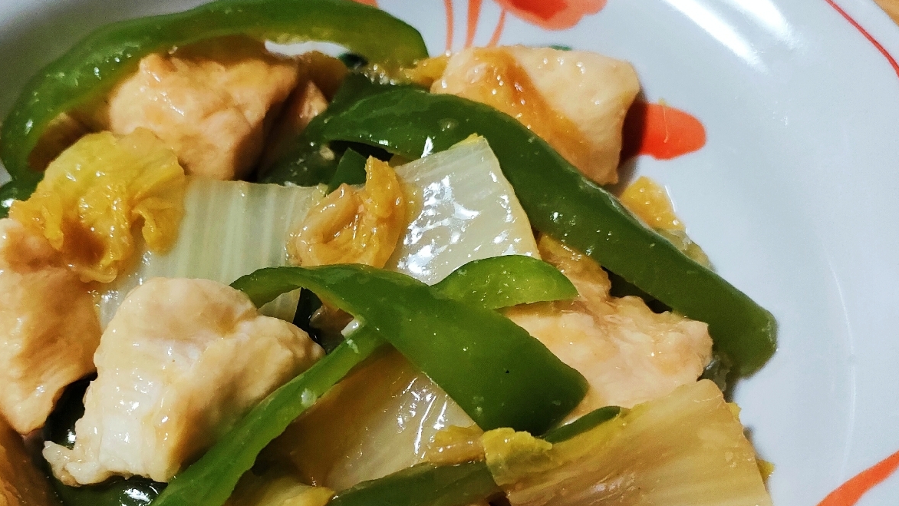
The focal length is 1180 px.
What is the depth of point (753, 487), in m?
0.18
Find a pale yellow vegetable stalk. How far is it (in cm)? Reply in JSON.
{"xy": [643, 490], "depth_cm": 18.2}
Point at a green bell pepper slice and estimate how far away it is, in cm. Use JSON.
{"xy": [553, 206], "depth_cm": 19.6}
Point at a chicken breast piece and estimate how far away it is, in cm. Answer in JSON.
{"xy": [176, 379], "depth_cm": 17.8}
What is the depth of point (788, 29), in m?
0.20
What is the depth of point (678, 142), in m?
0.21
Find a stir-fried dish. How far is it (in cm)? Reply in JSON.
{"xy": [330, 364], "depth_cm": 18.0}
